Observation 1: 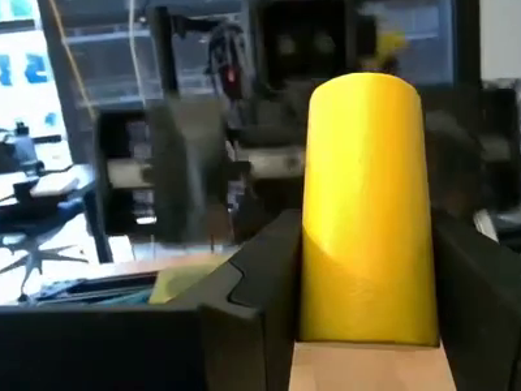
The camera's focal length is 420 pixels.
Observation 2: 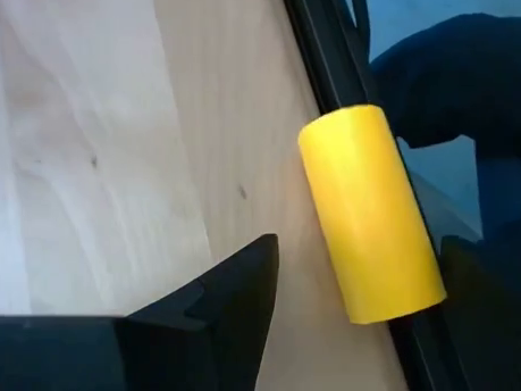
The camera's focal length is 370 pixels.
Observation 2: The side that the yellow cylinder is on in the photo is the right.
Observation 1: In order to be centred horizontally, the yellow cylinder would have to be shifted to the left.
